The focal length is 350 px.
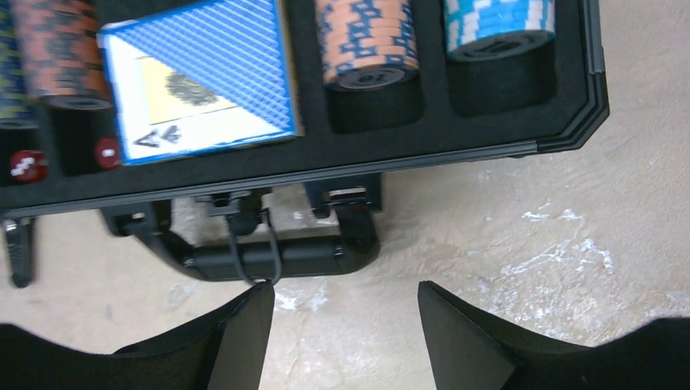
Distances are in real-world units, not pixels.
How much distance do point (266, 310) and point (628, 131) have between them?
0.192 m

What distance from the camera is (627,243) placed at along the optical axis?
0.180 meters

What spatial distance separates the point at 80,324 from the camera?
0.269m

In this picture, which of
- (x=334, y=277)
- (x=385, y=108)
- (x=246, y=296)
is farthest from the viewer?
(x=334, y=277)

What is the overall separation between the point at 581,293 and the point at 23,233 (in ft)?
1.241

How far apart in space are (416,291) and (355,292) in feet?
0.119

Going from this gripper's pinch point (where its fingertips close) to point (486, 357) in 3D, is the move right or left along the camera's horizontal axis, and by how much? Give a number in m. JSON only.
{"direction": "right", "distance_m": 0.031}

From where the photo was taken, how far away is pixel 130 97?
0.543ft

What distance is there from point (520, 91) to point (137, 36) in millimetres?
177

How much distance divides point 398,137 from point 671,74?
141mm

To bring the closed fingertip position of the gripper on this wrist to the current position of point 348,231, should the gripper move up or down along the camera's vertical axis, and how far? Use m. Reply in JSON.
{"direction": "up", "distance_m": 0.020}

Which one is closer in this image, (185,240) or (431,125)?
(431,125)

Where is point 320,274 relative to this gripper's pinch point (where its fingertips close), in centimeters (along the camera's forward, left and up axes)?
(5.8, 1.6, -0.7)

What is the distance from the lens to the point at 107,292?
0.852 feet

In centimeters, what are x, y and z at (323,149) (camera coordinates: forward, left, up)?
(15.6, 1.2, 2.2)

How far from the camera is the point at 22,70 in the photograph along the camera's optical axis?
0.617 ft

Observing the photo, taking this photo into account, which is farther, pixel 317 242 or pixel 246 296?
pixel 317 242

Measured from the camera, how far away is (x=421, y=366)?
21.2 centimetres

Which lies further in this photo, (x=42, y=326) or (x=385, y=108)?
(x=42, y=326)

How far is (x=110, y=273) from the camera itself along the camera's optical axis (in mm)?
257

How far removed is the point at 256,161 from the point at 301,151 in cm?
2.2

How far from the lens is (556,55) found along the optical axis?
0.135 metres

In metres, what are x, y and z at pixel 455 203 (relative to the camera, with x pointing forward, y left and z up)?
(0.198, -0.058, -0.002)

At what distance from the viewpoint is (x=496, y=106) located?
0.160 metres

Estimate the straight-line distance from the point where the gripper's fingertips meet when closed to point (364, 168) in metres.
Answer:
0.050

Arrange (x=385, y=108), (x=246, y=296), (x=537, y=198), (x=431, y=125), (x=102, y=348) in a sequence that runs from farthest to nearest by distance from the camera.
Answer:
(x=102, y=348) > (x=537, y=198) > (x=385, y=108) > (x=431, y=125) > (x=246, y=296)

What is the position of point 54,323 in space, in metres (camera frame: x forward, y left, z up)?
(0.274, 0.233, -0.098)
